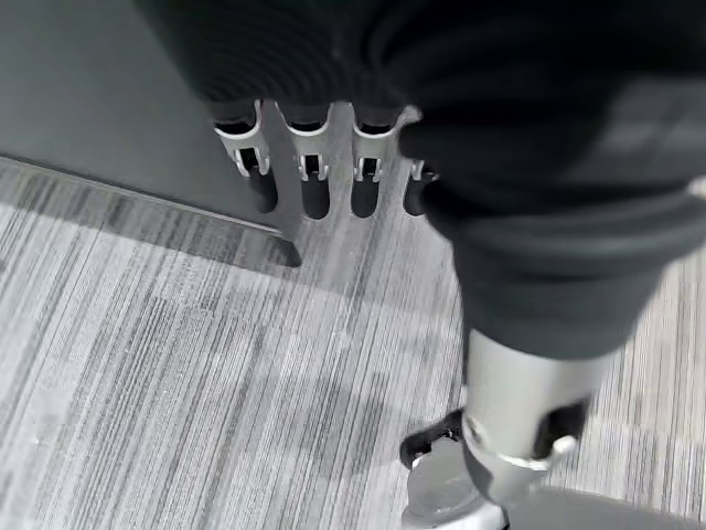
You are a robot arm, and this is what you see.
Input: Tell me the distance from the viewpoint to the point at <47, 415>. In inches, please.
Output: Approximately 20.5 in.
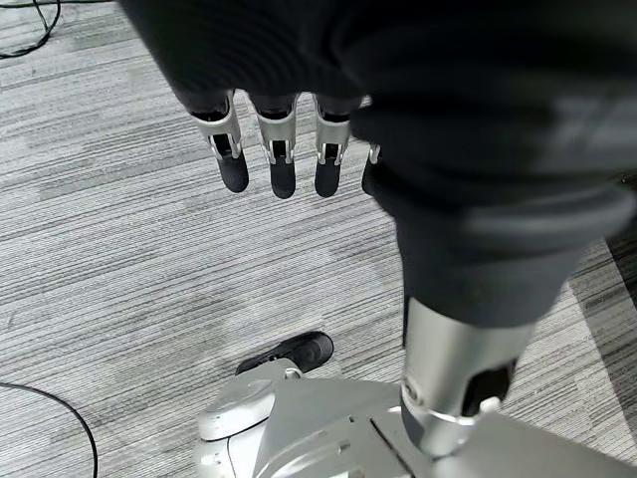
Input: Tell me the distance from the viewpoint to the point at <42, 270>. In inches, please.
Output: Approximately 22.1 in.
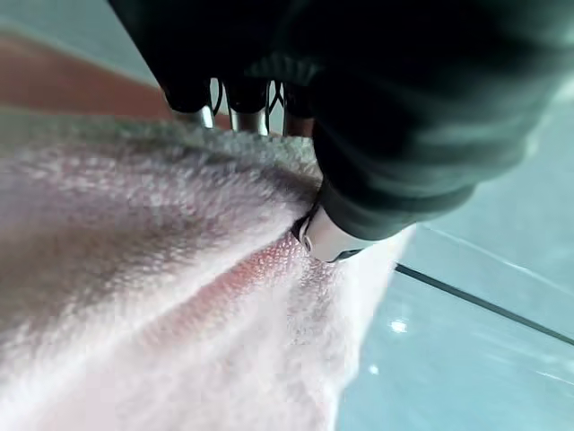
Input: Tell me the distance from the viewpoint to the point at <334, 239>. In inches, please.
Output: Approximately 3.9 in.
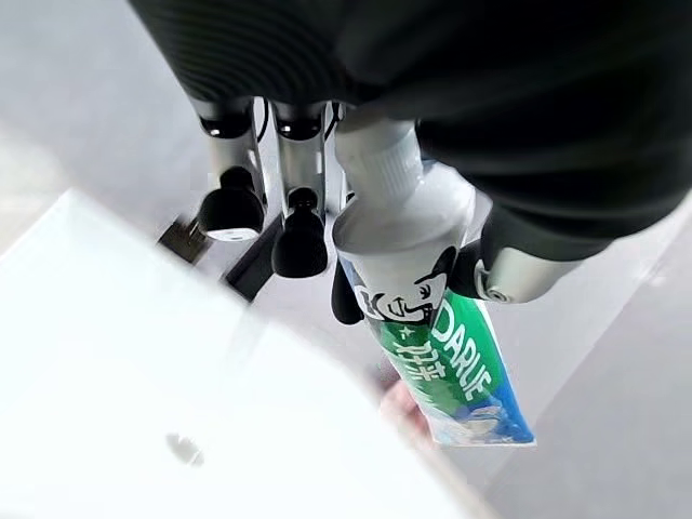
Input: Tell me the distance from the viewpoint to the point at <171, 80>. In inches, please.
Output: Approximately 16.3 in.
